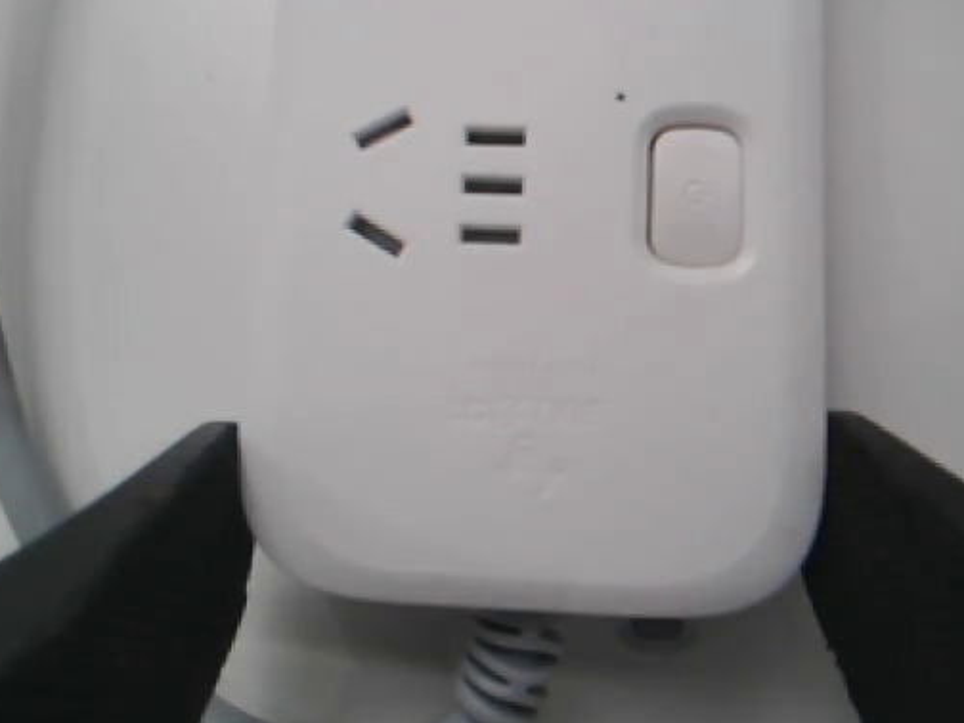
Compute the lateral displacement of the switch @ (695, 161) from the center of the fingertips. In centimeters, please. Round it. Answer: right 2cm
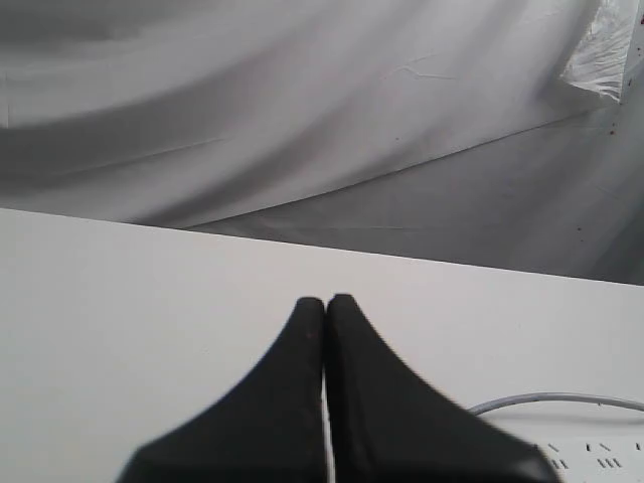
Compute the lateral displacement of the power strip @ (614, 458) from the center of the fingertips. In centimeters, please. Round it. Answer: right 20cm
